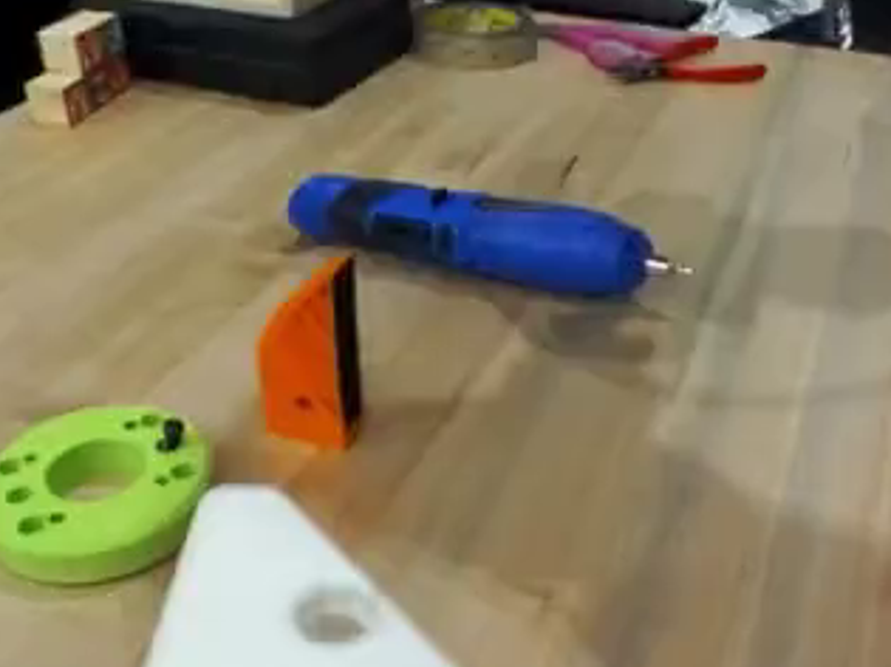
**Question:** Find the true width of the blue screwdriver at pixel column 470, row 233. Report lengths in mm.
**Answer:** 45

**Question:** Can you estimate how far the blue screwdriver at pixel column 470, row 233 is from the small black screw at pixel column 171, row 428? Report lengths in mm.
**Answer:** 201

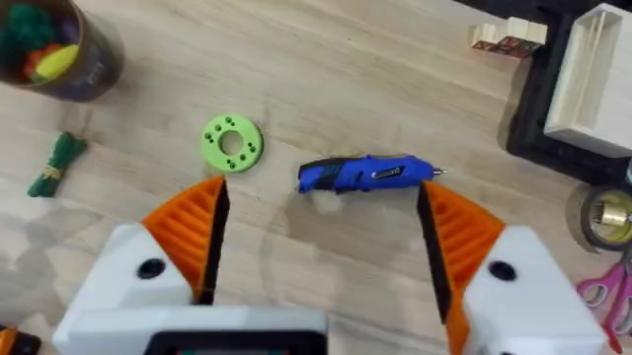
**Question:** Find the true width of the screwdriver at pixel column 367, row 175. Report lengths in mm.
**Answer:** 51

